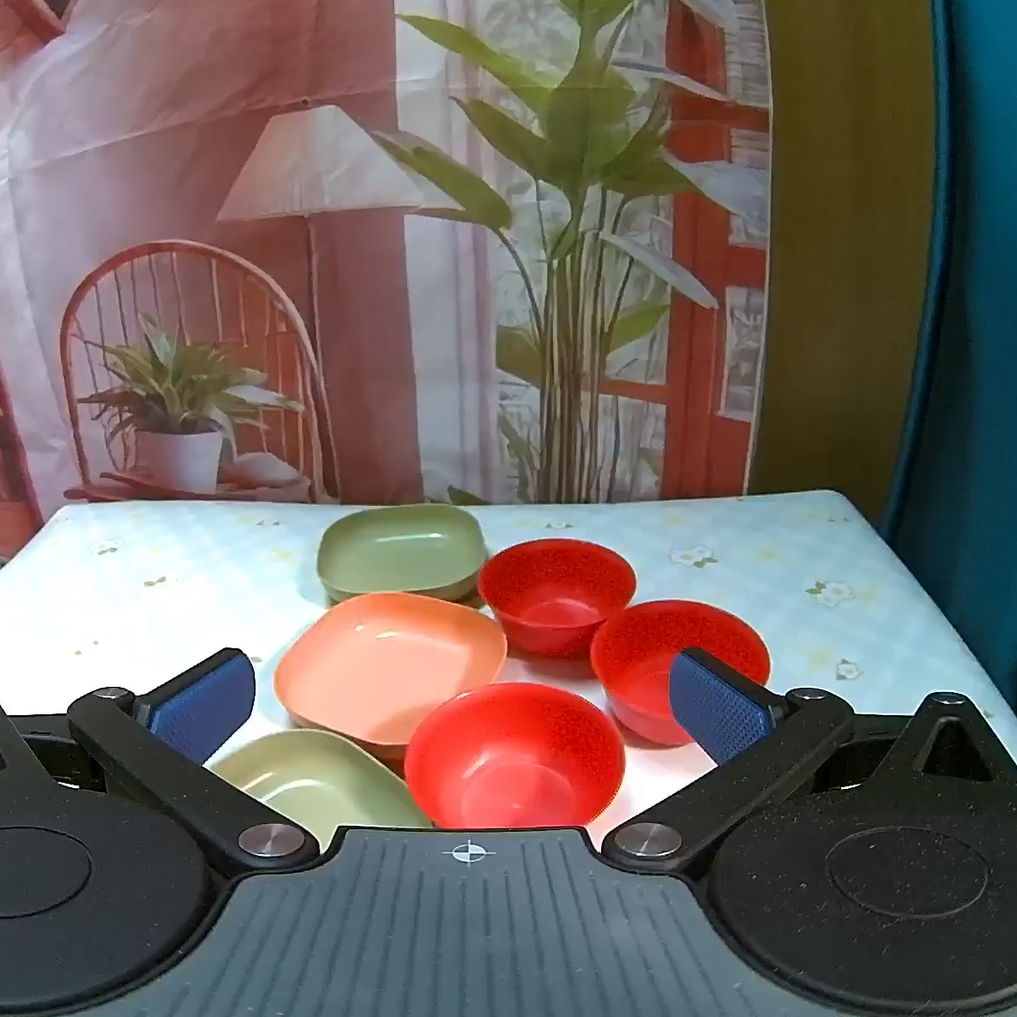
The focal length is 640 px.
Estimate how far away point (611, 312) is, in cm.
65.0
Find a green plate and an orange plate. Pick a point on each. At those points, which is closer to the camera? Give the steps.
Green plate: at (427, 546), depth ≈ 60.3 cm
Orange plate: at (379, 658), depth ≈ 46.5 cm
Depths: 46.5 < 60.3
Closer to the camera: orange plate
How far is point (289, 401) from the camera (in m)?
0.754
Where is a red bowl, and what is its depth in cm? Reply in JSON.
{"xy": [502, 755], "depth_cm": 36.7}
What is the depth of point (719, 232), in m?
0.591
